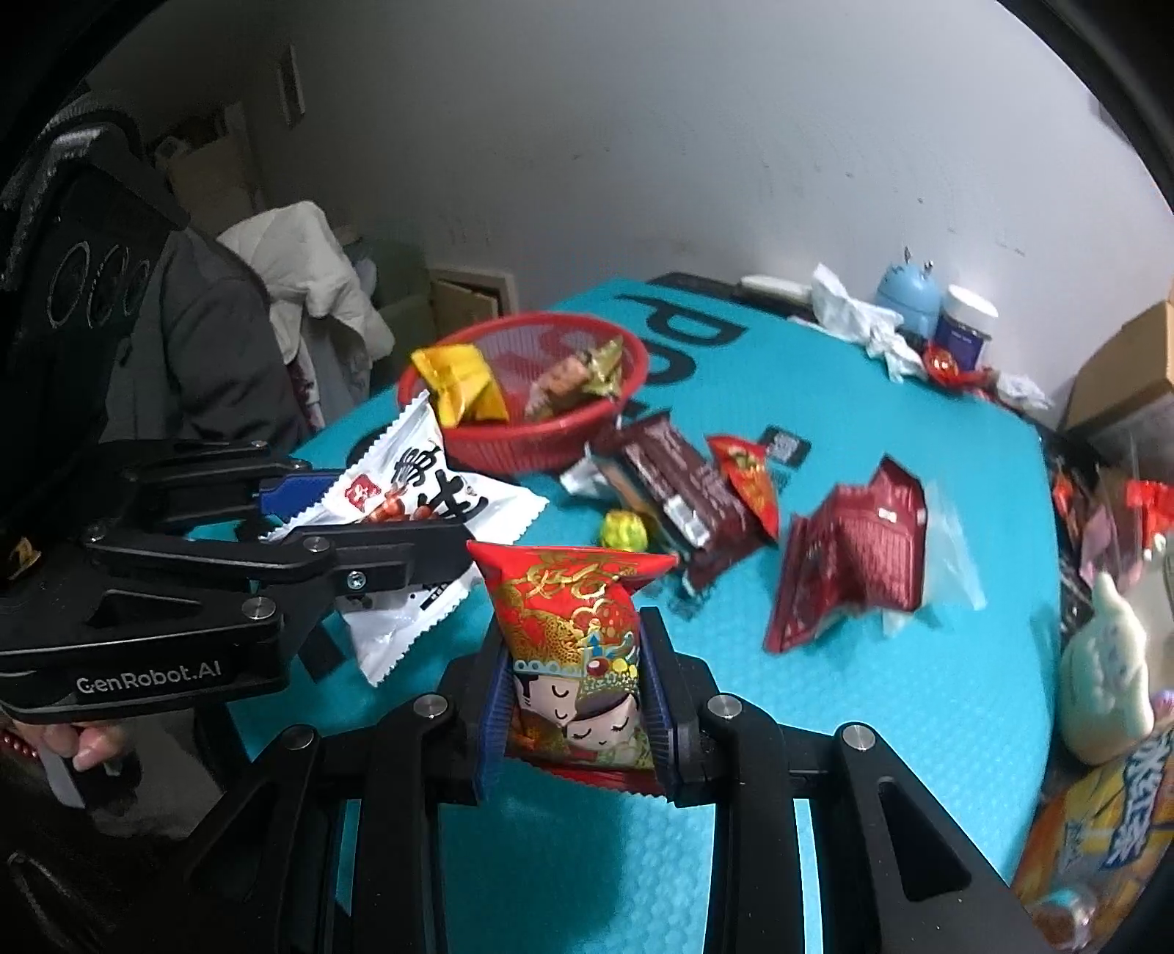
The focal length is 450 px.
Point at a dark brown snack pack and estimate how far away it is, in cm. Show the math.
Position in the image: (662, 478)
Edges: (626, 426), (730, 566)
Apparent size = sqrt((730 - 626)^2 + (566 - 426)^2) = 174 px
Actual size ≈ 9.6 cm
Distance = focal length * actual size / apparent size = 450 * 9.6 / 174 = 24.8 cm
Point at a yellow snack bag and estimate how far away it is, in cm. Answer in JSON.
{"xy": [462, 385], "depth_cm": 31.2}
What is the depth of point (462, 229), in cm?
94.4
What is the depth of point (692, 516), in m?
0.228
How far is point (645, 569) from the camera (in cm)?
10.3
